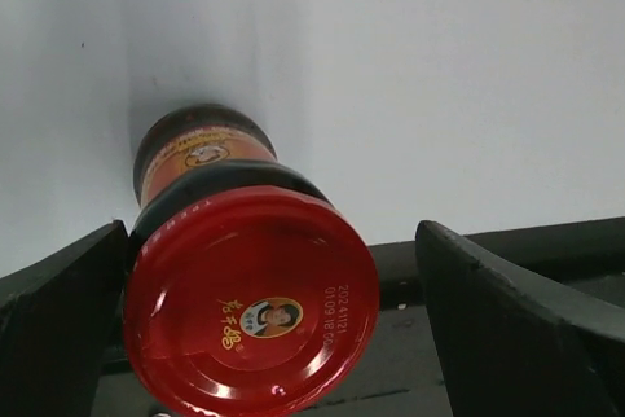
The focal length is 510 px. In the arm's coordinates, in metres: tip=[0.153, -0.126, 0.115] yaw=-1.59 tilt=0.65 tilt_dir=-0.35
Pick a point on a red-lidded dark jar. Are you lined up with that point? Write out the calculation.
Red-lidded dark jar: at (250, 314)
Where the gripper would land if lowered vertically: (269, 232)
Offset right in the picture ≈ -0.012 m
Offset up in the picture ≈ -0.007 m
Picture right, in the arm's axes = (cos(yaw), sin(yaw)) = (cos(-1.59), sin(-1.59)) = (-0.019, -1.000)
Picture up, in the arm's axes = (-sin(yaw), cos(yaw)) = (1.000, -0.019)
Move = offset right × picture right + offset up × picture up = -0.012 × (-0.019, -1.000) + (-0.007) × (1.000, -0.019) = (-0.007, 0.012) m
Goal = tip + move = (0.153, -0.126) + (-0.007, 0.012) = (0.146, -0.114) m
Length of the move = √((-0.007)² + 0.012²) = 0.014 m
Lined up (within 0.02 m)? 0.014 < 0.02, so yes
